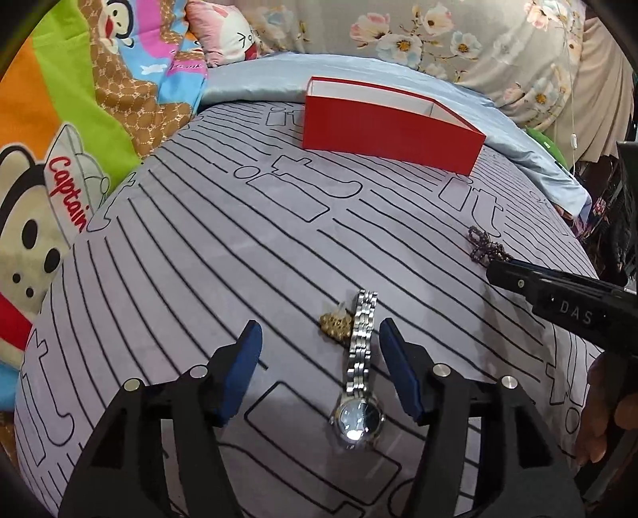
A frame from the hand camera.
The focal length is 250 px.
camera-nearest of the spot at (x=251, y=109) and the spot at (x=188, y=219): the spot at (x=188, y=219)
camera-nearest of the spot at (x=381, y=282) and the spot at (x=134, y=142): the spot at (x=381, y=282)
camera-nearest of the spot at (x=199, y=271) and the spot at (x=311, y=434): the spot at (x=311, y=434)
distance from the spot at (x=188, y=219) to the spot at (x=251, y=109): 29 cm
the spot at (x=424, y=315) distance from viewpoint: 14 cm
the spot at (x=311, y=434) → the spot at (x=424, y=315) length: 10 cm
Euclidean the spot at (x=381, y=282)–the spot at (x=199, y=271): 12 cm
